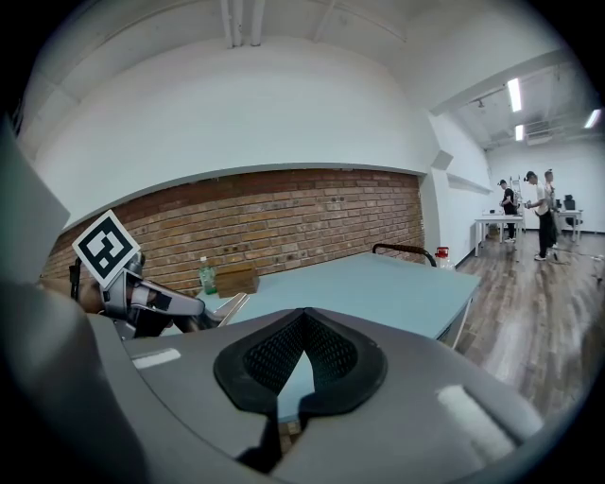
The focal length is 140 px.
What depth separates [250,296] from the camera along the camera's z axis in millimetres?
613

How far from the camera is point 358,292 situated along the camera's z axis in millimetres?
515

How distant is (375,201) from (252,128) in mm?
1069

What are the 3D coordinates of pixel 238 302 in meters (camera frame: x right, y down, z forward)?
(-0.113, 0.111, 0.218)

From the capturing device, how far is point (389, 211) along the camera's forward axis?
46.13 inches

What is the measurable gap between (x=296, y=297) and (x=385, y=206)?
3.582 ft

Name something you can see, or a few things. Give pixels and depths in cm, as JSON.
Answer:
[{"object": "strip", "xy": [233, 303], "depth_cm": 21.3}]

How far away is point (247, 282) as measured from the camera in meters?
0.630

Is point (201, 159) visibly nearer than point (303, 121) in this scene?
Yes

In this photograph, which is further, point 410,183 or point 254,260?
point 410,183

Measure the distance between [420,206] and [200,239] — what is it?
2.039 metres

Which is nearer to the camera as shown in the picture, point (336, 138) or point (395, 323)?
point (395, 323)

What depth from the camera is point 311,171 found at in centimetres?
95.7

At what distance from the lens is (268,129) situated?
0.733 metres

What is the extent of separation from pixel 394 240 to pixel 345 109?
120.3cm

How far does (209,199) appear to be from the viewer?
2.578 feet

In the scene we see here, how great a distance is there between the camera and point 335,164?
884mm

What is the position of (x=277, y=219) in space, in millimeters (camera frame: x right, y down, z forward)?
(-179, -120, 909)
